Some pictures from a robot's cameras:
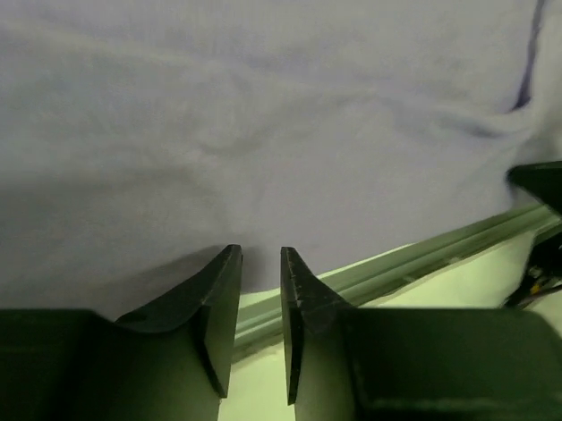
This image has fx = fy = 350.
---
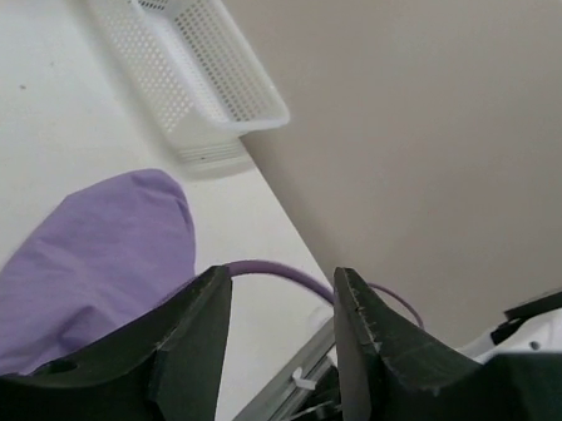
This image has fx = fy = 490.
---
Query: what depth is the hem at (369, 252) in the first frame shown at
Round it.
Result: around 23 cm
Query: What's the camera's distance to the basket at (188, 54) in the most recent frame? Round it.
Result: around 95 cm
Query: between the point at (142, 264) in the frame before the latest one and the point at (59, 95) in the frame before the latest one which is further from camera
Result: the point at (142, 264) in the frame before the latest one
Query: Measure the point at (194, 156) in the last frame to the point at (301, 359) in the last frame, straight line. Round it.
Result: around 36 cm
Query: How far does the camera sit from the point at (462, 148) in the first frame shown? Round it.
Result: around 26 cm
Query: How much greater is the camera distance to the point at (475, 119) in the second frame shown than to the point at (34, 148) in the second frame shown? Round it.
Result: around 20 cm
